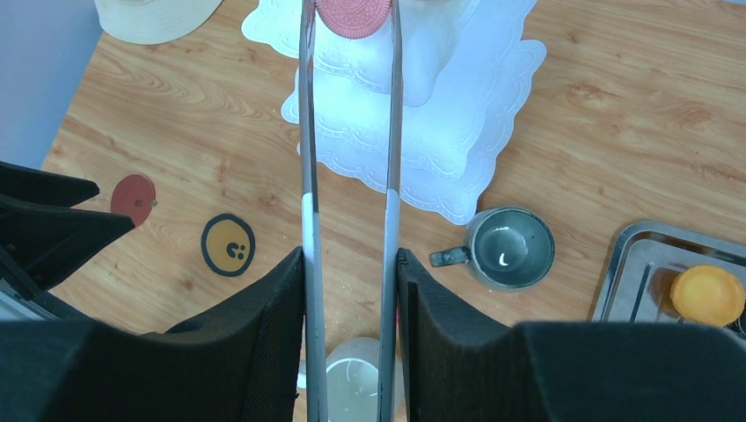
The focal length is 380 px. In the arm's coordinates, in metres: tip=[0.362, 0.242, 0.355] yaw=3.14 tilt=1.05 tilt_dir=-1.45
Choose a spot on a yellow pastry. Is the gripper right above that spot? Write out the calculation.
Yellow pastry: pixel (708, 294)
Spot straight below the gripper: (420, 268)
Offset right in the picture ≈ 0.296 m
Offset up in the picture ≈ -0.028 m
Picture right, in the arm's axes = (cos(yaw), sin(yaw)) = (cos(3.14), sin(3.14)) = (-1.000, 0.002)
Picture up, in the arm's axes = (-sin(yaw), cos(yaw)) = (-0.002, -1.000)
Move = offset right · picture right + offset up · picture up = 0.296 · (-1.000, 0.002) + (-0.028) · (-0.002, -1.000) = (-0.296, 0.029) m
Goal = tip + move = (0.362, 0.242) + (-0.296, 0.029) = (0.066, 0.271) m
Length of the move = √((-0.296)² + 0.029²) = 0.297 m
Lined up (within 0.02 m)? 0.297 ≥ 0.02, so no
